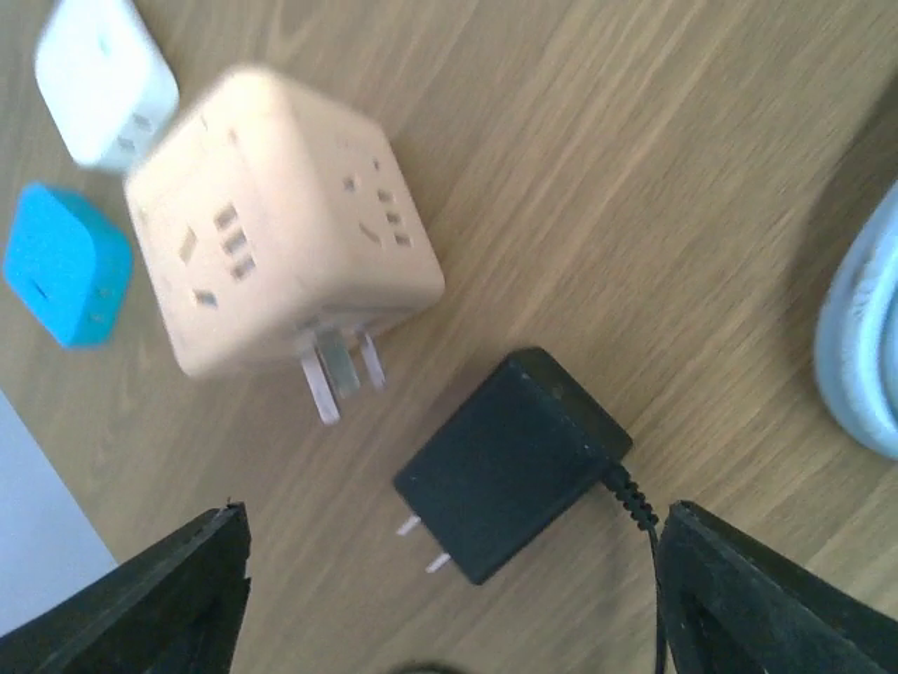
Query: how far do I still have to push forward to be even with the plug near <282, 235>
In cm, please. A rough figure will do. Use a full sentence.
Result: Along the tool axis, the plug near <282, 235> sits beyond the tool tip by 4 cm.
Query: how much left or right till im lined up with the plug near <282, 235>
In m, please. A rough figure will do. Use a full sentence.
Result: I need to move sideways to line up with the plug near <282, 235>, and the move is 0.04 m to the left.
